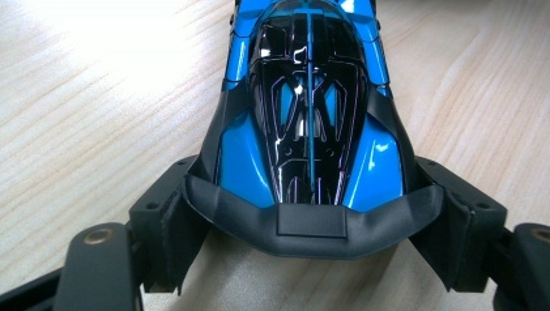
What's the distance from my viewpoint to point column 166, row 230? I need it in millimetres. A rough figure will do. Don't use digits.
Sixty-three millimetres.
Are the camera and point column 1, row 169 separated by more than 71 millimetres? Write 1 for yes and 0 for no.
1
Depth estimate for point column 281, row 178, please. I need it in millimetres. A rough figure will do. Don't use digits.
Seventy-four millimetres.
